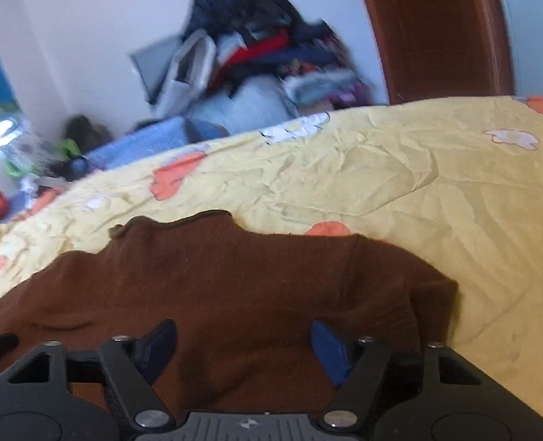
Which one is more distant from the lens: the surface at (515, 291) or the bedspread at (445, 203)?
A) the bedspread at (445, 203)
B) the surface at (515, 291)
A
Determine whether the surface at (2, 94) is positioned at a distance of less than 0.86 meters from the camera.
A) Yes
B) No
B
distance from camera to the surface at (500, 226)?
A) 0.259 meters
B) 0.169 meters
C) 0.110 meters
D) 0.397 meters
B
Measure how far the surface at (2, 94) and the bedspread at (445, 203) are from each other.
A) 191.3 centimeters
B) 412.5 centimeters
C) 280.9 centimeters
C
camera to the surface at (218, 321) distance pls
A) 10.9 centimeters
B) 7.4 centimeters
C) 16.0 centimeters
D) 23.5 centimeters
C
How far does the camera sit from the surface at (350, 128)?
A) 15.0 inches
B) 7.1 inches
A
